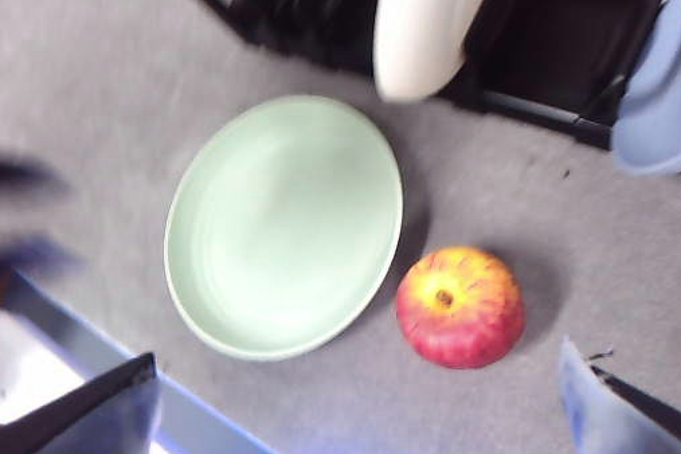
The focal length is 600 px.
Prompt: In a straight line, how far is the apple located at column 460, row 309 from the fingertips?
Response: About 20.7 cm.

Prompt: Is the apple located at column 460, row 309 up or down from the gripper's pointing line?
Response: For pointing at the apple located at column 460, row 309, the required vertical shift in the end effector's frame is down.

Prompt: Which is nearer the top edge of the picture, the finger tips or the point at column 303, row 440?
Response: The finger tips are nearer the top of the picture than the point at column 303, row 440.

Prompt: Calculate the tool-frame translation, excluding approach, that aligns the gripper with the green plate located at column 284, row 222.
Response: Go 6.1 cm to the left and 7.2 cm down.

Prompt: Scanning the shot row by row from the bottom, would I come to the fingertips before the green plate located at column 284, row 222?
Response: Yes.

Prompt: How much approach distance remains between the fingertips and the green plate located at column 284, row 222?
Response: The green plate located at column 284, row 222: 32.3 cm.

